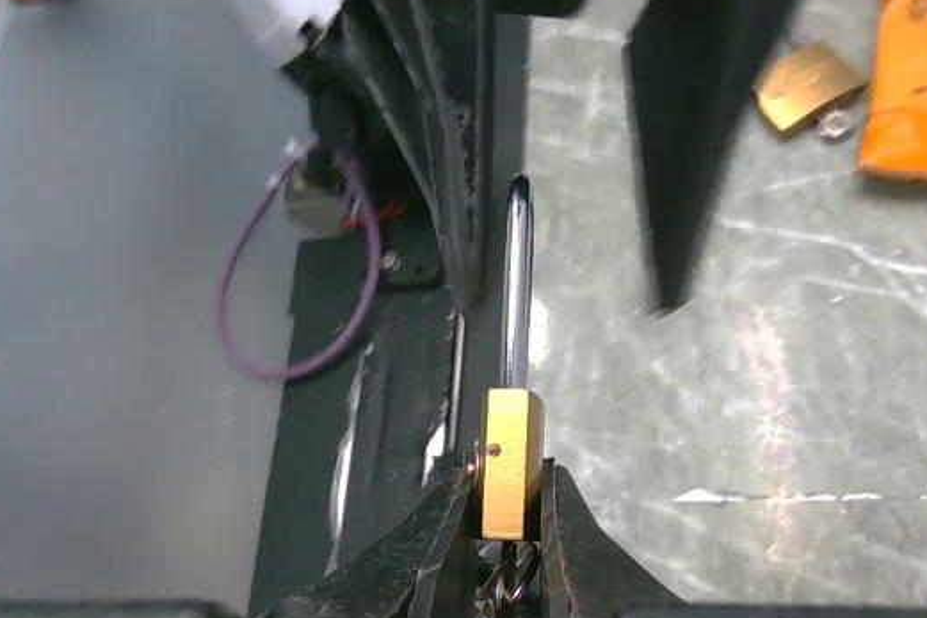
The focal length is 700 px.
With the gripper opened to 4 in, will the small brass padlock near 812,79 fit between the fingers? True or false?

True.

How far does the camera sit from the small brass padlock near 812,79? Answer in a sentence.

The small brass padlock near 812,79 appears at a camera distance of 47.9 cm.

